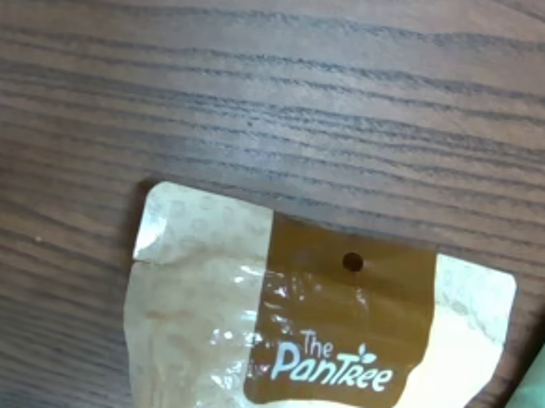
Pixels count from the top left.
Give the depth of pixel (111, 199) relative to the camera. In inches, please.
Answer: 8.5 inches.
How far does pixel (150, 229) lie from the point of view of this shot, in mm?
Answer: 200 millimetres.
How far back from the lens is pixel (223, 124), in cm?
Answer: 22.1 centimetres.
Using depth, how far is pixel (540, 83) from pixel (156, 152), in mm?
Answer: 149 millimetres.
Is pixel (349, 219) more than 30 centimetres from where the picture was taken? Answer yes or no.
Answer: No.
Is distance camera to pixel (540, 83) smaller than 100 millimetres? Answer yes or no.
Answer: No.
